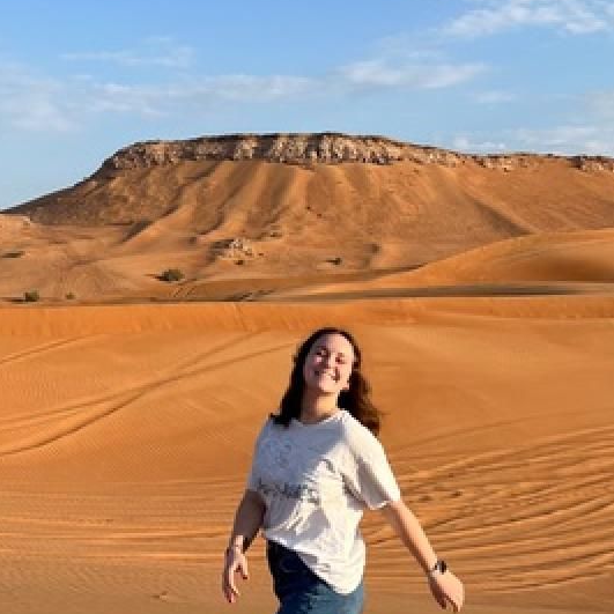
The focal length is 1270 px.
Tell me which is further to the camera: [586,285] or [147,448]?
[586,285]

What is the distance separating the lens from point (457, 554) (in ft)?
43.1

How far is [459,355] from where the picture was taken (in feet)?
85.0

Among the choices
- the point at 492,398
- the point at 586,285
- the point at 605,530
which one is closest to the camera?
the point at 605,530

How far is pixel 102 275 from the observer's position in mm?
56648

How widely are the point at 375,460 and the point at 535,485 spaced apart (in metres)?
13.1

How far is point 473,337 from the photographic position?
2792cm

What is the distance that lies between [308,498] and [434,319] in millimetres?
26355

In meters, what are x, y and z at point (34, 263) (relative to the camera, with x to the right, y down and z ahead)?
(-12.98, -2.10, 59.59)

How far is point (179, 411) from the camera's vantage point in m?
21.9

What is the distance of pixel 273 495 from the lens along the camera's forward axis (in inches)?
163

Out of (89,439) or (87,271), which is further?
(87,271)

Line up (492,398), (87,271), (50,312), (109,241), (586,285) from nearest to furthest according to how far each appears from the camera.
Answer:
(492,398)
(50,312)
(586,285)
(87,271)
(109,241)

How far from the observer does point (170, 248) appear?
70.0 metres

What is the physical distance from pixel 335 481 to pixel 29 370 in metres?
21.8

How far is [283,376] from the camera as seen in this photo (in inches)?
954

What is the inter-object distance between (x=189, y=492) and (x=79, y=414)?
5.58 m

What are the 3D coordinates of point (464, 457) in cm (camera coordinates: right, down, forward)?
(231, 222, 1885)

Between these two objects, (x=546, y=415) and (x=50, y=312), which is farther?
(x=50, y=312)

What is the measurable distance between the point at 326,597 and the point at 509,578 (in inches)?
334

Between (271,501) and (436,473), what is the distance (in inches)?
547

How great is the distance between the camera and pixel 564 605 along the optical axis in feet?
36.6

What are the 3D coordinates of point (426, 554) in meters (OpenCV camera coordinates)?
(0.38, 0.79, 4.06)
